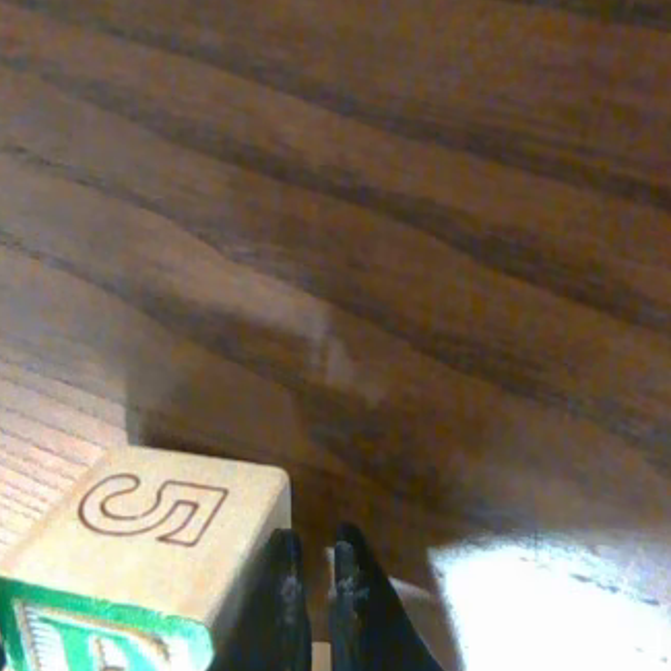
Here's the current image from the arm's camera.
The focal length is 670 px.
The block at 118,595 sits 0.027 m from the gripper's fingertips.
